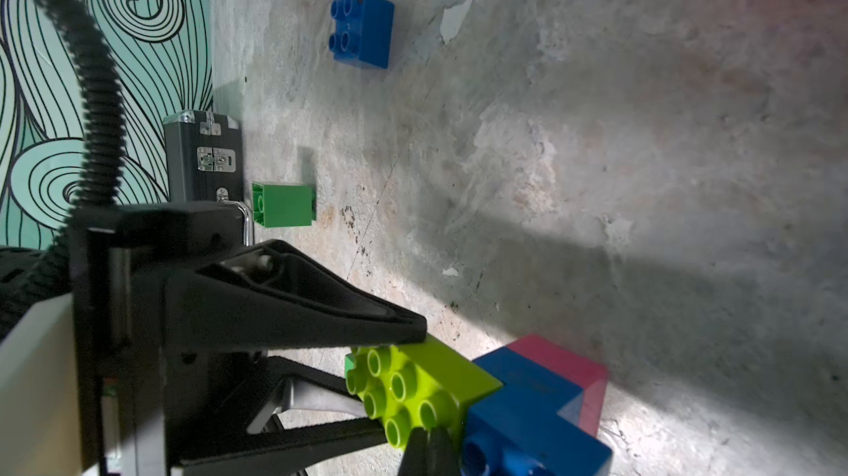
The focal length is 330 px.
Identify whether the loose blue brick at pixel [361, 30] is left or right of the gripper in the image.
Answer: left
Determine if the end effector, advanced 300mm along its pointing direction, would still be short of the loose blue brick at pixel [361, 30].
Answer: no
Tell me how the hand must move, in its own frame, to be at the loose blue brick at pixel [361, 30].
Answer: left: 35mm, up: 109mm, forward: 155mm
